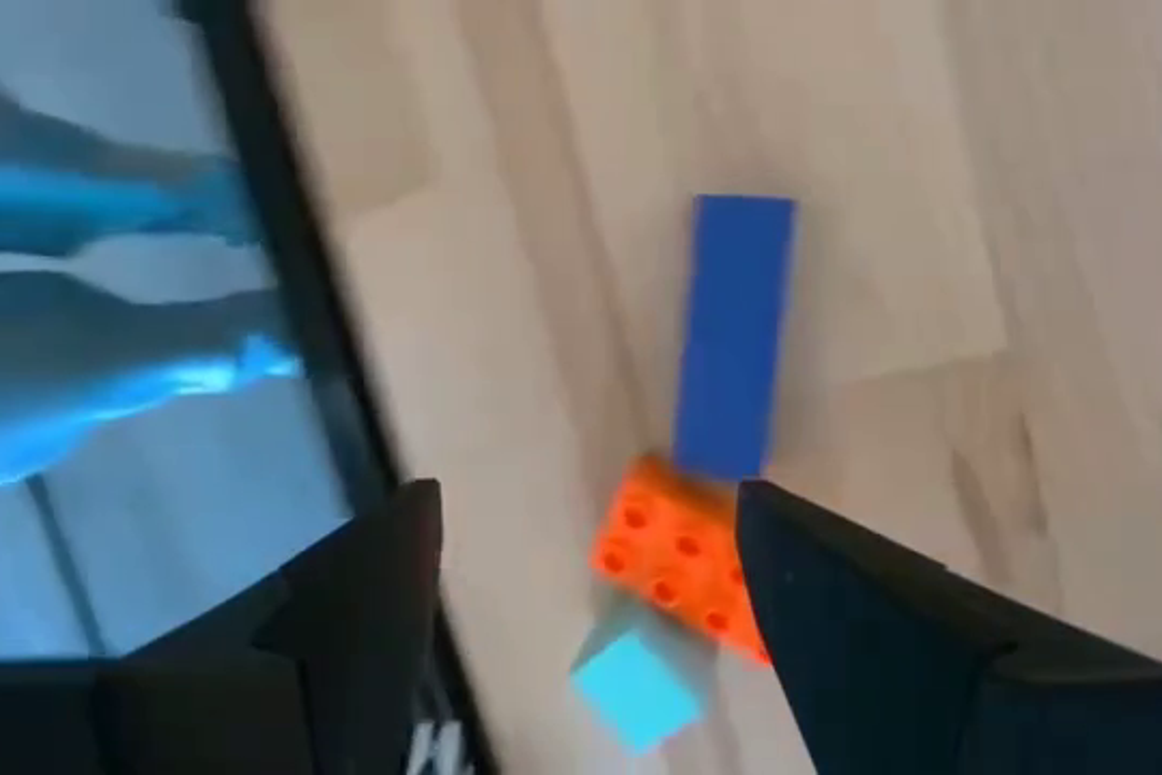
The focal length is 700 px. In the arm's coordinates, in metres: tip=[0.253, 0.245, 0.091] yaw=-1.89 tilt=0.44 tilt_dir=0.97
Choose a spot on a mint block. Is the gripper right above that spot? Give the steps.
Mint block: at (627, 687)
Where the gripper would land: (704, 386)
Error right in the image ≈ -0.011 m
Error up in the image ≈ -0.082 m
Image right, in the arm's axes = (cos(yaw), sin(yaw)) = (cos(-1.89), sin(-1.89)) = (-0.314, -0.949)
Image up, in the arm's axes = (-sin(yaw), cos(yaw)) = (0.949, -0.314)
Move = error right · image right + error up · image up = -0.011 · (-0.314, -0.949) + (-0.082) · (0.949, -0.314) = (-0.074, 0.036) m
New position = tip + move = (0.253, 0.245) + (-0.074, 0.036) = (0.179, 0.281) m
Distance to move = √((-0.074)² + 0.036²) = 0.082 m
Lined up (within 0.02 m)? 0.082 ≥ 0.02, so no
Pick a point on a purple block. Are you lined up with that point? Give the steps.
Purple block: at (734, 332)
Where the gripper would land: (704, 386)
Error right in the image ≈ 0.007 m
Error up in the image ≈ 0.015 m
Image right, in the arm's axes = (cos(yaw), sin(yaw)) = (cos(-1.89), sin(-1.89)) = (-0.314, -0.949)
Image up, in the arm's axes = (-sin(yaw), cos(yaw)) = (0.949, -0.314)
Move = error right · image right + error up · image up = 0.007 · (-0.314, -0.949) + 0.015 · (0.949, -0.314) = (0.012, -0.011) m
New position = tip + move = (0.253, 0.245) + (0.012, -0.011) = (0.265, 0.234) m
Distance to move = √(0.012² + (-0.011)²) = 0.016 m
Lined up (within 0.02 m)? 0.016 < 0.02, so yes
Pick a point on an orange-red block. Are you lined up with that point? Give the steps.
Orange-red block: at (687, 547)
Where the gripper would land: (704, 386)
Error right in the image ≈ 0.001 m
Error up in the image ≈ -0.041 m
Image right, in the arm's axes = (cos(yaw), sin(yaw)) = (cos(-1.89), sin(-1.89)) = (-0.314, -0.949)
Image up, in the arm's axes = (-sin(yaw), cos(yaw)) = (0.949, -0.314)
Move = error right · image right + error up · image up = 0.001 · (-0.314, -0.949) + (-0.041) · (0.949, -0.314) = (-0.039, 0.012) m
New position = tip + move = (0.253, 0.245) + (-0.039, 0.012) = (0.214, 0.257) m
Distance to move = √((-0.039)² + 0.012²) = 0.041 m
Lined up (within 0.02 m)? 0.041 ≥ 0.02, so no
